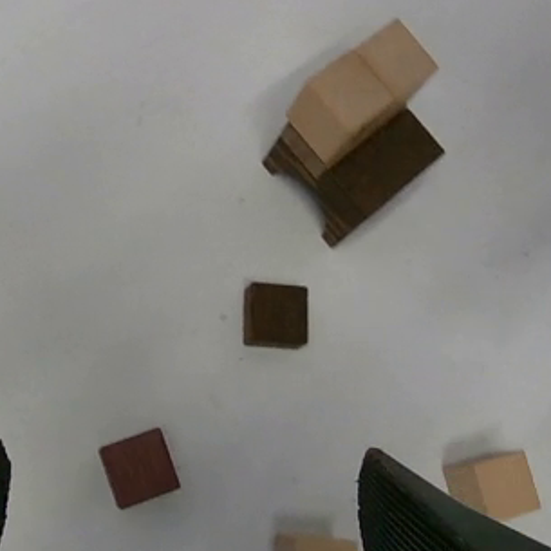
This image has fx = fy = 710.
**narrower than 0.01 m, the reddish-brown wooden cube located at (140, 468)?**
No.

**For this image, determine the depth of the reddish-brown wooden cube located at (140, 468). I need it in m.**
0.32 m.

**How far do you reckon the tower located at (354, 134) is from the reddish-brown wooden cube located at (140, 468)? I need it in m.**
0.18 m.

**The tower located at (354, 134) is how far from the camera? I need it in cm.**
31 cm.

